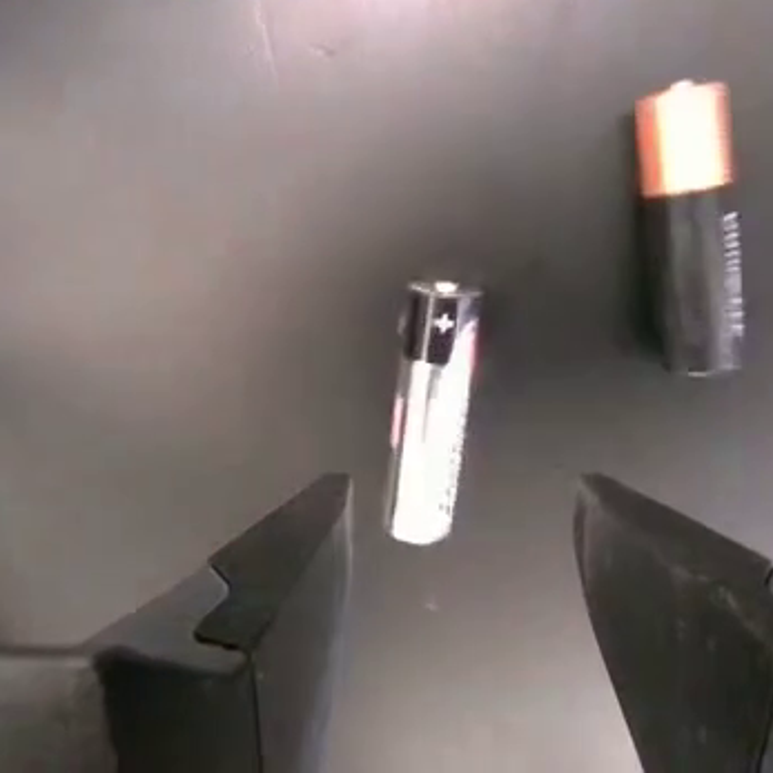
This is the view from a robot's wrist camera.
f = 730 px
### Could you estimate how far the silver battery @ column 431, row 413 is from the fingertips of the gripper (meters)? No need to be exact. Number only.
0.05

